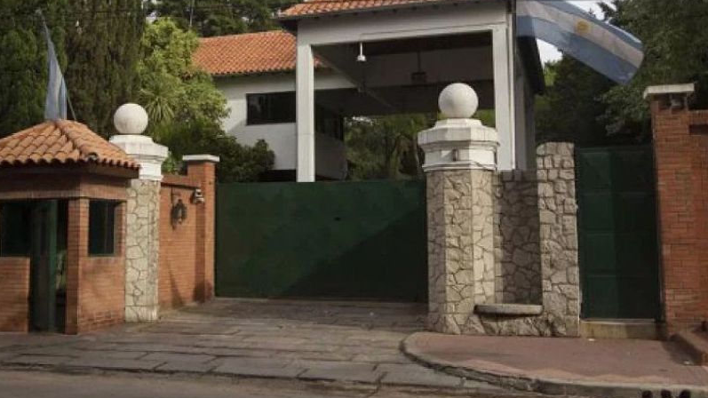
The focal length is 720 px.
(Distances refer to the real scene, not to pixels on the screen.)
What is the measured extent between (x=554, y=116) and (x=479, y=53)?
17782 millimetres

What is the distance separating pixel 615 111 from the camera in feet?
103

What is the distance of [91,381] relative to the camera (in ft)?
27.6

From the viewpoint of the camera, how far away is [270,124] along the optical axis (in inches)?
1054

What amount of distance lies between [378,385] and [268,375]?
1371 mm

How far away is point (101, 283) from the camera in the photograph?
39.0 feet

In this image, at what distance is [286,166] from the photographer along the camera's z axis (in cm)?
2622

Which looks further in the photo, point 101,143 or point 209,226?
point 209,226

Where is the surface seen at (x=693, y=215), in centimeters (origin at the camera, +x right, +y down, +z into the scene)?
(494, 24, 1083)

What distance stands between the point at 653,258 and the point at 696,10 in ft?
26.2

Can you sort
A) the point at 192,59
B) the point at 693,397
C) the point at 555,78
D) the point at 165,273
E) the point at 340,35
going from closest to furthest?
the point at 693,397, the point at 165,273, the point at 340,35, the point at 192,59, the point at 555,78

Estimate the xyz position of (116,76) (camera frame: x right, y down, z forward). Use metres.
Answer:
(-6.41, -3.30, 18.93)

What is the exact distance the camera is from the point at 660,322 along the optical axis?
1105cm

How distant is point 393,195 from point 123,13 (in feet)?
30.9

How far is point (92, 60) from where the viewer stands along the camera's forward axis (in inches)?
725

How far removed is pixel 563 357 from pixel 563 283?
1.99m

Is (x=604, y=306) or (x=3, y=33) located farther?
(x=3, y=33)

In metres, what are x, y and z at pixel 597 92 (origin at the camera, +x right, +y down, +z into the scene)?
(11.61, -5.09, 35.14)

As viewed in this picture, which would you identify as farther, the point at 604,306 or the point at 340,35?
the point at 340,35

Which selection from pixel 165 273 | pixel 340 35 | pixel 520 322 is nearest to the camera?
pixel 520 322

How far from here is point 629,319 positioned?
11.2 meters

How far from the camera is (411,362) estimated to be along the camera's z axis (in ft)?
31.1

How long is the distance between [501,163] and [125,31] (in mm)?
10847
